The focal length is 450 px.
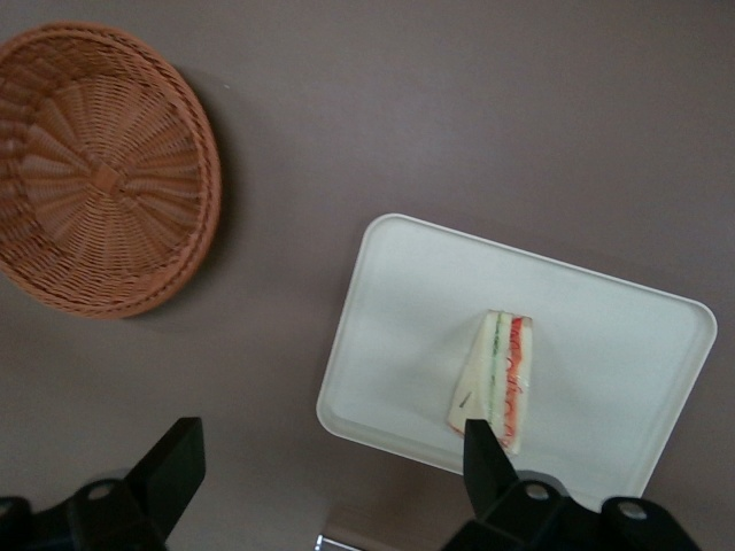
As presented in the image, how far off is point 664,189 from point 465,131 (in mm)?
206

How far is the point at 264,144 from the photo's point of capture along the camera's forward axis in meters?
0.477

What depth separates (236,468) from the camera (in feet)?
1.809

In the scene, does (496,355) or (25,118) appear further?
(25,118)

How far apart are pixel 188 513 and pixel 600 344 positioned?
54.2cm

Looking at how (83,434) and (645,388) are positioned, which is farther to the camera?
(83,434)

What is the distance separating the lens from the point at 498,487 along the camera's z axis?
11.2cm

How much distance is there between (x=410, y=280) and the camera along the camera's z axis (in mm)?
485

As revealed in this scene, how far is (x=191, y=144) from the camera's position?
1.543 feet

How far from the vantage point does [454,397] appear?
499 millimetres

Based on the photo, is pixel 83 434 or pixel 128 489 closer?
pixel 128 489

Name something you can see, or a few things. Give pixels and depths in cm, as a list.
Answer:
- sandwich (502, 385): 42.9 cm
- reddish-brown wicker basket (99, 172): 48.4 cm
- cream tray (414, 299): 48.9 cm

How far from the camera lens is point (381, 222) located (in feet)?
1.564

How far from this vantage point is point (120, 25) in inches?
18.59

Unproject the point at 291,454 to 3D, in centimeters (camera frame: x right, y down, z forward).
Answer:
(-9.7, 21.0, 54.0)

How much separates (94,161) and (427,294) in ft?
1.283

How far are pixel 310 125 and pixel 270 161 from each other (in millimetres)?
58

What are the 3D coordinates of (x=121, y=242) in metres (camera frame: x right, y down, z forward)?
(-0.281, -0.044, 0.499)
